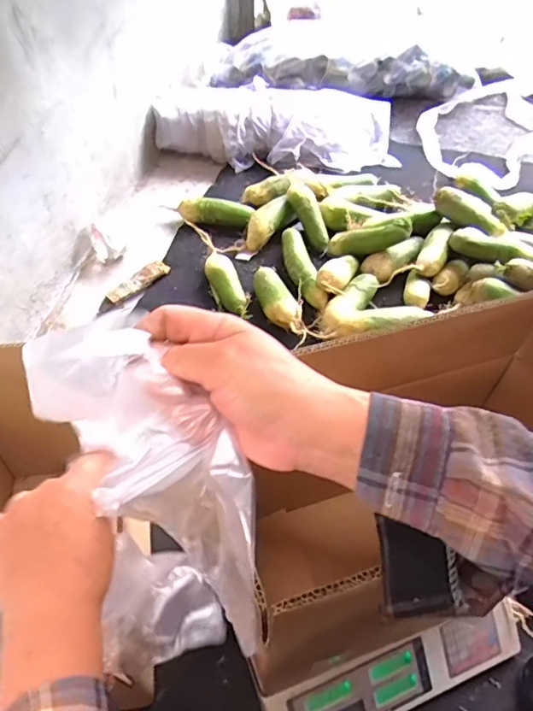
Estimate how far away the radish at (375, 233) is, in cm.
107.4
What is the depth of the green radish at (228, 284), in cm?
106.7
